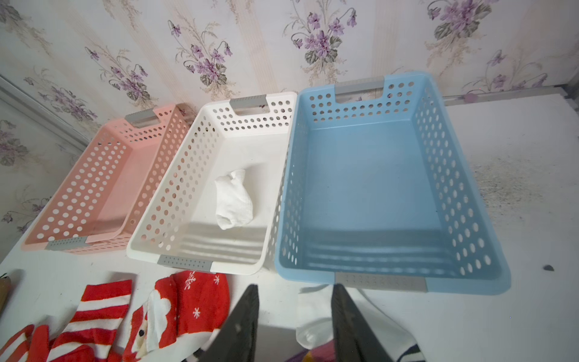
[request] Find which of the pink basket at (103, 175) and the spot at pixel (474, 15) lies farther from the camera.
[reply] The pink basket at (103, 175).
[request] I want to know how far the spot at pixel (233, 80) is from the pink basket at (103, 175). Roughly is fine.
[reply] 0.37 metres.
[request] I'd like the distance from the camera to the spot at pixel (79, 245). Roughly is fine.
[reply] 0.31 metres.
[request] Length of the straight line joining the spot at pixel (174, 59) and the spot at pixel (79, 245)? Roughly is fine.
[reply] 0.35 metres.
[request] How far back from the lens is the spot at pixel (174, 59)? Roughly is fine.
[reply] 0.42 metres.
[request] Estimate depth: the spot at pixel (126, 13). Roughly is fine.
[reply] 0.36 metres.
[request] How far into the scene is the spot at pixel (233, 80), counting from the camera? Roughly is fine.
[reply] 0.44 metres.
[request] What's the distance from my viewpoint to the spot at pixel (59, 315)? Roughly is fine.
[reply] 0.35 metres.
